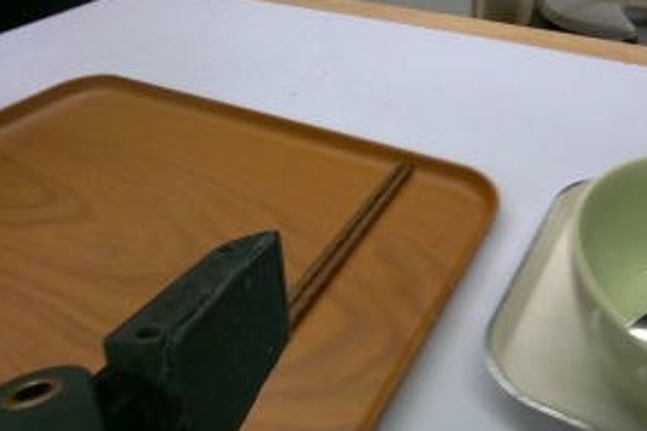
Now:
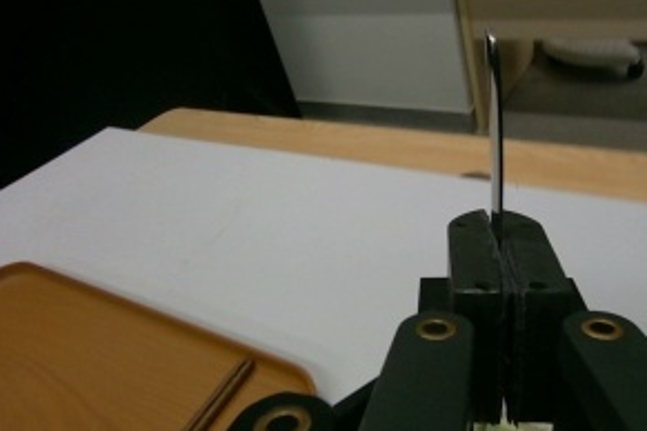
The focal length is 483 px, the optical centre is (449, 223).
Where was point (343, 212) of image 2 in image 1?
[456, 68]
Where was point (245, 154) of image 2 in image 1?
[327, 16]
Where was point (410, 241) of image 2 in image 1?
[535, 94]
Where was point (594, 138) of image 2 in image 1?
hidden
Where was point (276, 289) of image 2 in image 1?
[408, 120]
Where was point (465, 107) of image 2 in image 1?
hidden
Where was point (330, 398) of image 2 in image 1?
[499, 200]
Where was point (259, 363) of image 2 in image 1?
[418, 168]
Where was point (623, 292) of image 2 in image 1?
out of view
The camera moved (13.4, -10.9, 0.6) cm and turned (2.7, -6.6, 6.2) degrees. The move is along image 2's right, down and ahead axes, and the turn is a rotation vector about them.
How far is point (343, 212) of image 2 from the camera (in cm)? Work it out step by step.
In image 1: (456, 68)
Lens distortion: small
Corrected for the turn = (456, 68) rotated by (-2.7, 6.6, -6.2) degrees = (496, 89)
Shift in x = 496 - 343 = 153 px
Pixels from centre = 496 - 449 = 47 px
Depth = (focal length · move right - pixels from centre · move ahead) / shift = (483 · 13.4 - 47 · 0.6) / 153 = (6472.2 - 28.2) / 153 = 6444 / 153 = 42.1 cm
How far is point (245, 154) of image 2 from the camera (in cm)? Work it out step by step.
In image 1: (327, 16)
Lens distortion: small
Corrected for the turn = (327, 16) rotated by (-2.7, 6.6, -6.2) degrees = (367, 58)
Shift in x = 367 - 245 = 122 px
Pixels from centre = 367 - 449 = -82 px
Depth = (focal length · move right - pixels from centre · move ahead) / shift = (483 · 13.4 - (-82) · 0.6) / 122 = (6472.2 - (-49.2)) / 122 = 6521.4 / 122 = 53.5 cm
